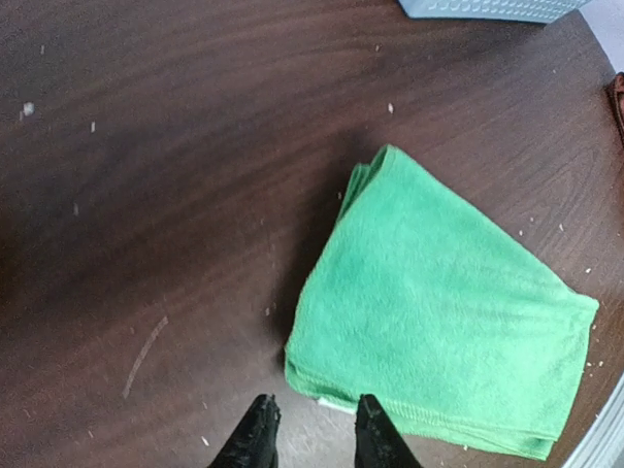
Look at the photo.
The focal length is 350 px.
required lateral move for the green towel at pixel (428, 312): right
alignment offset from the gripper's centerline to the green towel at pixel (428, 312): right by 2.7in, down by 1.7in
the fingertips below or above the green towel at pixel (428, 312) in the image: below
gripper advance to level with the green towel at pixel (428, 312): 3.9in
